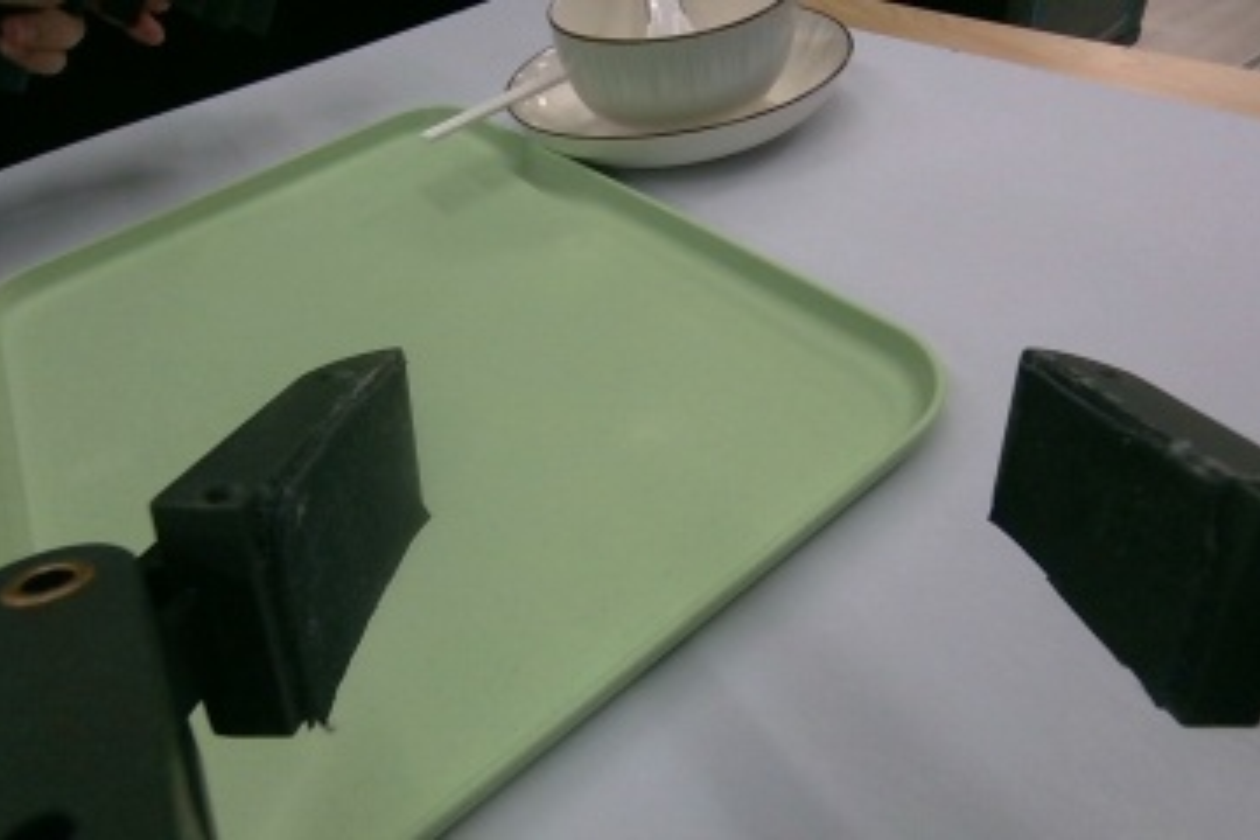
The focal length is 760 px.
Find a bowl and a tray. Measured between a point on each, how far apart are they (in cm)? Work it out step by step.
Bowl: at (666, 78), depth ≈ 33.3 cm
Tray: at (670, 404), depth ≈ 25.4 cm
Difference in the image plane ≈ 14.5 cm
Depth difference = 33.3 - 25.4 = 7.9 cm
Distance = √(difference in the image plane² + depth difference²) = √(14.5² + 7.9²) = 16.5 cm
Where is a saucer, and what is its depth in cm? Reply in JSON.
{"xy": [561, 124], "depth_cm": 39.6}
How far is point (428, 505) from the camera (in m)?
0.238
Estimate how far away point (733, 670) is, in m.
0.186
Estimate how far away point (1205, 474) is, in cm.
7.1
